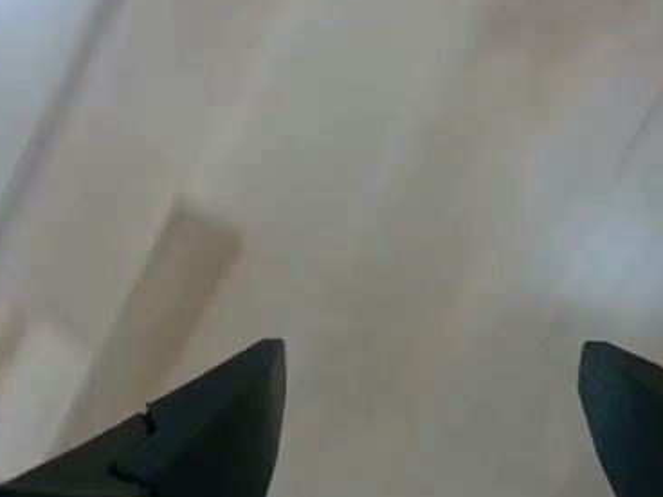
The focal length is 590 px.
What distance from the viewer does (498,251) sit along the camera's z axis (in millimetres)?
155

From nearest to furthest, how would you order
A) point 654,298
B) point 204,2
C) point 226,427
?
point 226,427, point 654,298, point 204,2

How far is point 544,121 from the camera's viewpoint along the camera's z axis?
0.503 feet

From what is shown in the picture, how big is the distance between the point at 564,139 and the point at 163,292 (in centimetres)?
12.1

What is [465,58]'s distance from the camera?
0.158 meters

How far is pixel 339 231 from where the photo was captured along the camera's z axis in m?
0.164

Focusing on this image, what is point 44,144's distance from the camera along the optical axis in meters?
0.183

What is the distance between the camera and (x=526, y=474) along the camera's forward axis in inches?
5.98

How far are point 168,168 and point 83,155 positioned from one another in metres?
0.027

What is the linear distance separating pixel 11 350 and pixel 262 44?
119mm

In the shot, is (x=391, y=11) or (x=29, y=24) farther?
(x=29, y=24)

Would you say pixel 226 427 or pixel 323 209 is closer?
pixel 226 427

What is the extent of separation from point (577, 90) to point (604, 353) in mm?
85

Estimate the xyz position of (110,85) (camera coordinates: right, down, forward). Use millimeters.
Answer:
(-65, -48, 179)

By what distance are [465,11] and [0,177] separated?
146mm

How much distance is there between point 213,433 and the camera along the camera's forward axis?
0.239 ft

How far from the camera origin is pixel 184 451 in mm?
66

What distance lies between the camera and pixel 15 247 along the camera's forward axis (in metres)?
0.184

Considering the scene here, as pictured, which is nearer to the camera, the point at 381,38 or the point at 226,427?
the point at 226,427

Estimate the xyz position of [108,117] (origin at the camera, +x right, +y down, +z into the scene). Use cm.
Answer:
(-6.5, -3.8, 17.9)

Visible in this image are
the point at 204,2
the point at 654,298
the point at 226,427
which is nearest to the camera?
the point at 226,427

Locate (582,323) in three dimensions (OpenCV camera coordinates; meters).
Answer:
(0.067, 0.020, 0.150)
